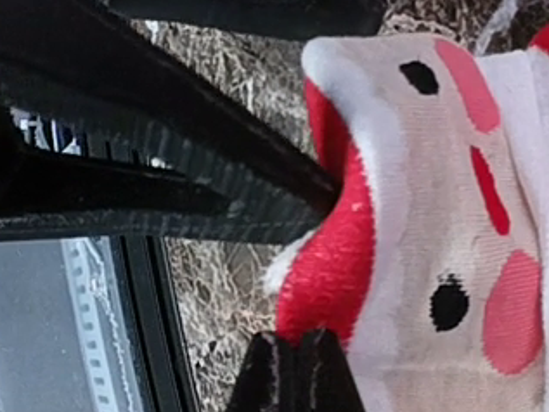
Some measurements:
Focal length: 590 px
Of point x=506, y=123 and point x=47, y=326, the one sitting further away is point x=47, y=326.
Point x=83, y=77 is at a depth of seven centimetres.
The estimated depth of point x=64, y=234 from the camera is ten centimetres.
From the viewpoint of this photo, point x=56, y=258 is thirty-seven centimetres away.
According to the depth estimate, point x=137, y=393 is twenty-nine centimetres from the camera.
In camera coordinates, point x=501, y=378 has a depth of nine centimetres.
